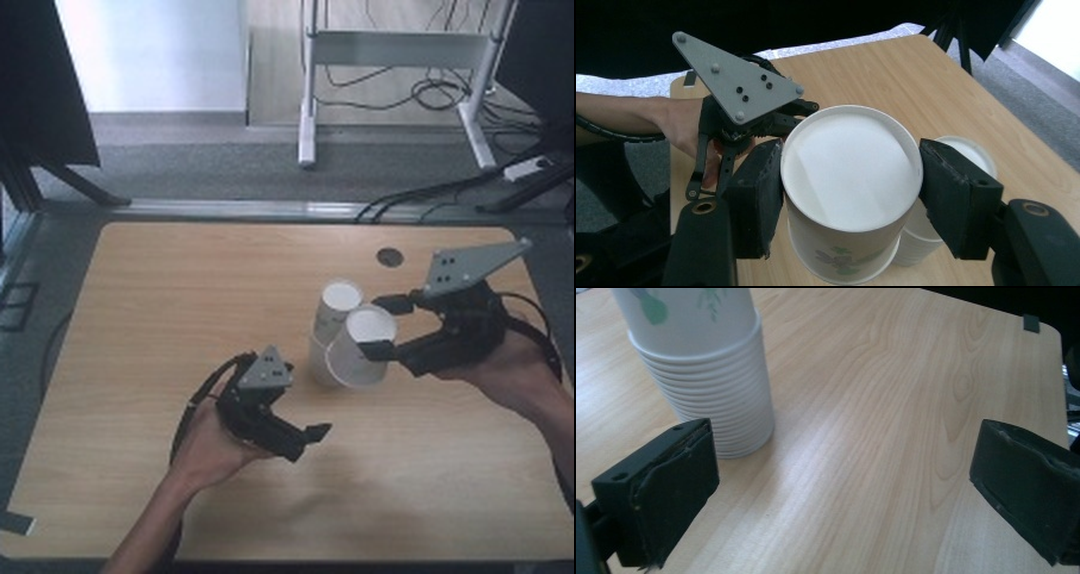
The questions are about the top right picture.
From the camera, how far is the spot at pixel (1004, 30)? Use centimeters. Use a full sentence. Relative to the camera, the spot at pixel (1004, 30) sits at a depth of 125.0 cm.
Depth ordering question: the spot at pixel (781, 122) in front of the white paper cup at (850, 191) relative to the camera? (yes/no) No.
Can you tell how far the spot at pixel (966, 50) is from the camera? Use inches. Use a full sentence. The camera sees the spot at pixel (966, 50) at a depth of 55.7 in.
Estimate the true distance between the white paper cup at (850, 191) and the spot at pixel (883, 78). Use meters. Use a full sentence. From the white paper cup at (850, 191) to the spot at pixel (883, 78) it is 0.487 m.
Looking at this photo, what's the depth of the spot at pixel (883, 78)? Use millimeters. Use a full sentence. From the lens, the spot at pixel (883, 78) is about 537 mm away.
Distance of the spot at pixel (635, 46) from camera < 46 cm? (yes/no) No.
